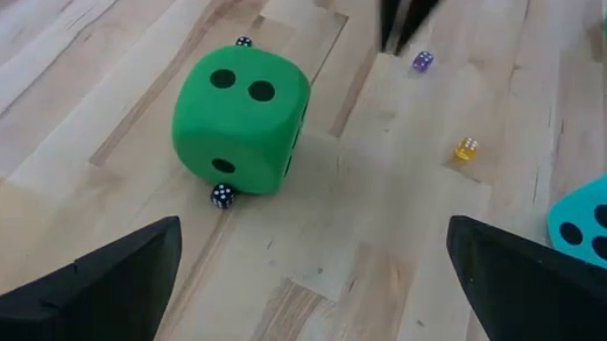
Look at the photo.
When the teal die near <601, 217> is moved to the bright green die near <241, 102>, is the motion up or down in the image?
up
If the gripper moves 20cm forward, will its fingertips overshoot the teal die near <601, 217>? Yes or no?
yes
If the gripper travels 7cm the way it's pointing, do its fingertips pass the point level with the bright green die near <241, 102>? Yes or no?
no
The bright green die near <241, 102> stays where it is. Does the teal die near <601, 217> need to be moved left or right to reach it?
left
